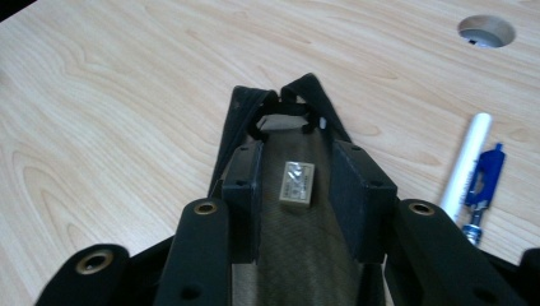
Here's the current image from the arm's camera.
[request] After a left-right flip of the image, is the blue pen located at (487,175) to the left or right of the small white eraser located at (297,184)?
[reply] left
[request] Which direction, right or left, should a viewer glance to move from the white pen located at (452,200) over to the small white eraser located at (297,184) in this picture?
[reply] left
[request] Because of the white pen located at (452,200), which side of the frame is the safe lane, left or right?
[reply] left
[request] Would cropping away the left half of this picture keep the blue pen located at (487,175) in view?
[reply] yes
